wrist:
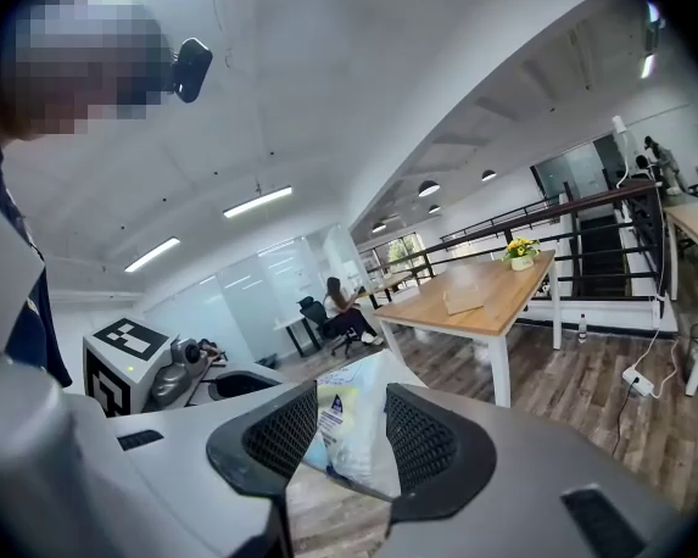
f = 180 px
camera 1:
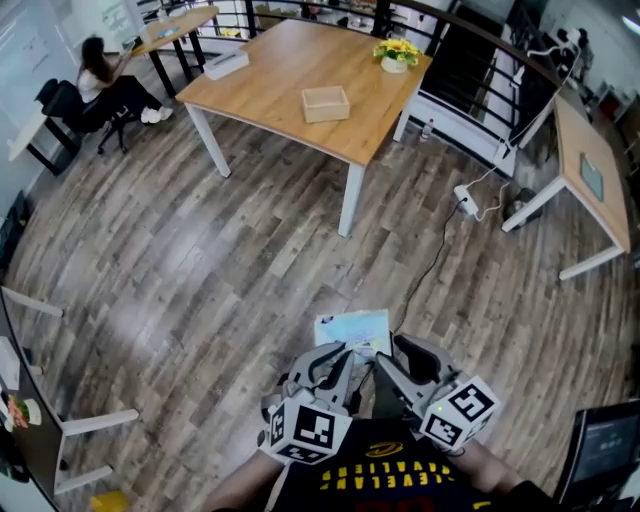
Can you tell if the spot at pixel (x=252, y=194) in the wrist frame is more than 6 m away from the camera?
no

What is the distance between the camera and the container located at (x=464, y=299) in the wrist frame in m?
0.72 m

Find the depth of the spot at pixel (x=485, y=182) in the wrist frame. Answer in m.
5.05 m

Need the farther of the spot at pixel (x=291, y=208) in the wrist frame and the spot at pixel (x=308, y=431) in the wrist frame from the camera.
the spot at pixel (x=291, y=208) in the wrist frame

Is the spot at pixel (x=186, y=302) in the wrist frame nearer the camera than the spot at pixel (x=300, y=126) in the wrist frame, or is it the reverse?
the spot at pixel (x=300, y=126) in the wrist frame

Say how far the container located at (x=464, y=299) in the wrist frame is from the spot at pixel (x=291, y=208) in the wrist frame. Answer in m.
3.95 m

